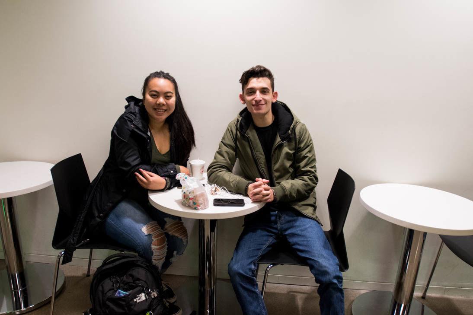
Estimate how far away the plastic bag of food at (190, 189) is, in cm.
137.7
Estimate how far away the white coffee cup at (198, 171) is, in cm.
173.5
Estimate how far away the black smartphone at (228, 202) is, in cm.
145.8
